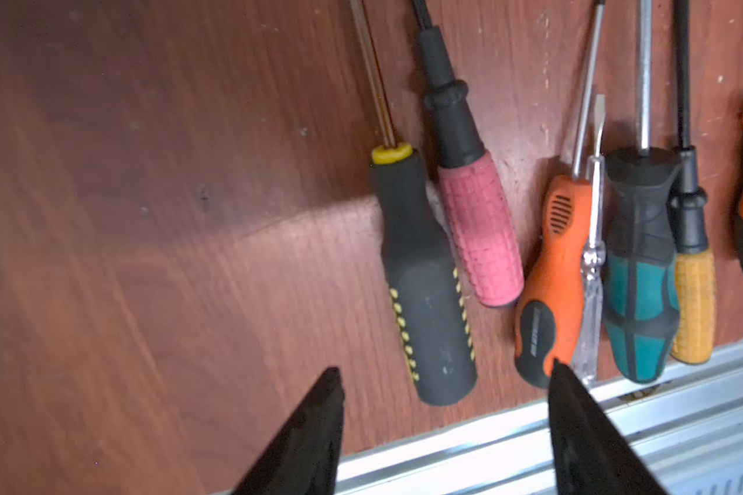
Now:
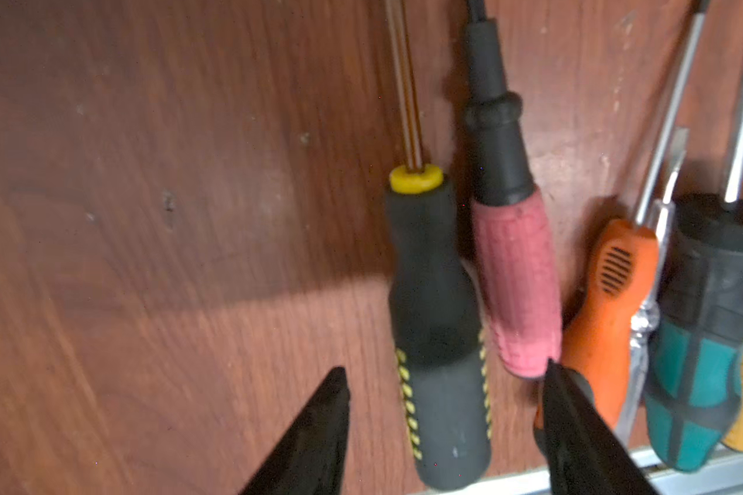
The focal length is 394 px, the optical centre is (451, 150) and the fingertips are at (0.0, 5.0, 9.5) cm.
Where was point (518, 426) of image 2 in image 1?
[504, 365]
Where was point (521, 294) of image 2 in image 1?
[482, 235]
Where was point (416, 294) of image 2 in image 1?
[401, 242]
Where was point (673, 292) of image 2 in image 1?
[614, 230]
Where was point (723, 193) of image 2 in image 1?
[640, 143]
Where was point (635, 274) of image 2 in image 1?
[575, 214]
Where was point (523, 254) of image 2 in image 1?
[479, 203]
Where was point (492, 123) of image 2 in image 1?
[444, 103]
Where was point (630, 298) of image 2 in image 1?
[575, 235]
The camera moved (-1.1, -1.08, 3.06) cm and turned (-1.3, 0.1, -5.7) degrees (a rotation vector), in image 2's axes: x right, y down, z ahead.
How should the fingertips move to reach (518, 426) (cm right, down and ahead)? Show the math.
Match in image 1: (504, 365)
Lens distortion: small
With the camera's turn undone = (504, 365) rotated by (1.3, -0.1, 5.7) degrees = (482, 358)
Shift in y = 358 - 426 = -68 px
Pixels from centre = 358 - 150 = 208 px
Depth = (focal length × move down - pixels from centre × move ahead) / shift = (394 × (-1.08) - 208 × 3.06) / (-68) = (-425.52 - 636.48) / (-68) = -1062 / (-68) = 15.6 cm
Right of the camera ≈ 2.7 cm
Down from the camera ≈ 10.2 cm
From the fingertips = (right, down, depth) - fingertips = (2.7, 10.2, 15.6) - (0.0, 5.0, 9.5) = (2.7, 5.2, 6.1) cm
Between the fingers? no
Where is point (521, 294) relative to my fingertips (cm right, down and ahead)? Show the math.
Match in image 1: (482, 235)
Lens distortion: small
With the camera's turn undone = (482, 235) rotated by (1.3, -0.1, 5.7) degrees = (473, 228)
Shift in y = 228 - 294 = -66 px
Pixels from centre = 228 - 150 = 78 px
Depth = (focal length × move down - pixels from centre × move ahead) / shift = (394 × (-1.08) - 78 × 3.06) / (-66) = (-425.52 - 238.68) / (-66) = -664.2 / (-66) = 10.1 cm
Right of the camera ≈ 1.8 cm
Down from the camera ≈ 3.5 cm
From the fingertips = (right, down, depth) - fingertips = (1.8, 3.5, 10.1) - (0.0, 5.0, 9.5) = (1.8, -1.5, 0.6) cm
Between the fingers? maybe
